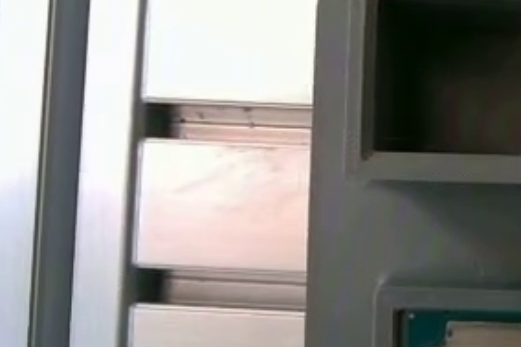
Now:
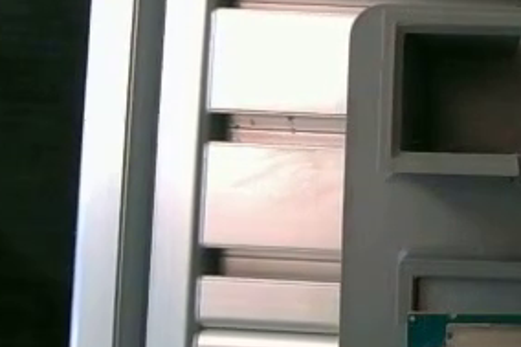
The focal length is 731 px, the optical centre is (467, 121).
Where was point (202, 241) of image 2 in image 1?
[137, 260]
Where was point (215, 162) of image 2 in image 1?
[152, 163]
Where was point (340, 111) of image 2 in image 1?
[306, 100]
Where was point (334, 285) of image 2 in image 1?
[300, 315]
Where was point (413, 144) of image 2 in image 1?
[390, 141]
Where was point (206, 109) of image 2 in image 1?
[141, 98]
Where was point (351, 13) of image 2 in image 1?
out of view
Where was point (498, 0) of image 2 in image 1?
out of view
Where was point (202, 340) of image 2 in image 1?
out of view
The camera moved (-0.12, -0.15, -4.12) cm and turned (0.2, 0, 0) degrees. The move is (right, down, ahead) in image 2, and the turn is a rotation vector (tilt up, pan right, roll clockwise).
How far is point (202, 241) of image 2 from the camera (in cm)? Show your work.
Same point in image 1: (137, 260)
Lens distortion: small
With the camera's turn undone = (137, 260) rotated by (-0.2, 0, 0) degrees = (137, 263)
Disparity in x = 137 - 202 = -65 px
Pixels from centre = 137 - 467 = -330 px
Depth = (focal length · move right - pixels from centre · move ahead) / disparity = (731 · (-0.12) - (-330) · (-4.12)) / (-65) = (-87.72 - 1359.6) / (-65) = -1447.32 / (-65) = 22.3 cm
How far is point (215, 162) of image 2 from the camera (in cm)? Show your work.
Same point in image 1: (152, 163)
Lens distortion: small
With the camera's turn undone = (152, 163) rotated by (-0.2, 0, 0) degrees = (152, 166)
Disparity in x = 152 - 215 = -63 px
Pixels from centre = 152 - 467 = -315 px
Depth = (focal length · move right - pixels from centre · move ahead) / disparity = (731 · (-0.12) - (-315) · (-4.12)) / (-63) = (-87.72 - 1297.8) / (-63) = -1385.52 / (-63) = 22.0 cm
